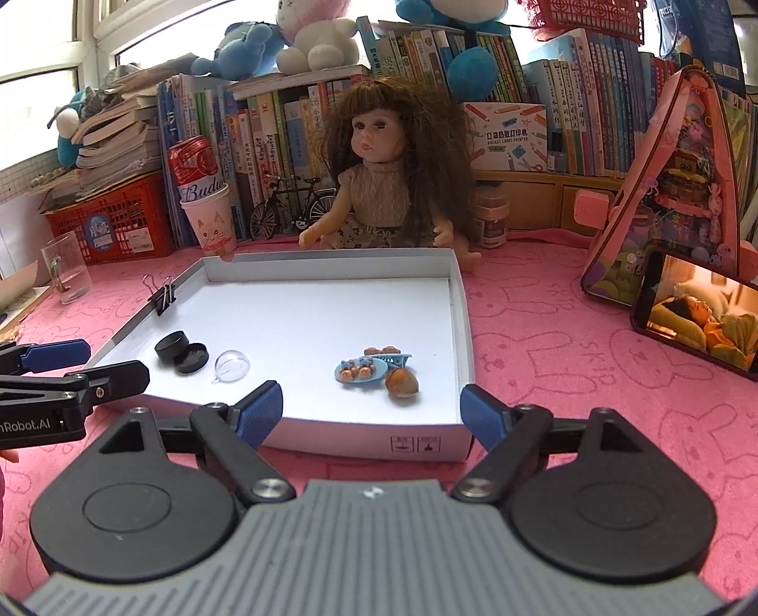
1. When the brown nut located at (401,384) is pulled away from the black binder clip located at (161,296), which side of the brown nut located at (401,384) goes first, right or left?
Right.
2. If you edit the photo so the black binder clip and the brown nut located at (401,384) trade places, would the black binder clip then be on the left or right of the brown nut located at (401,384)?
Right.
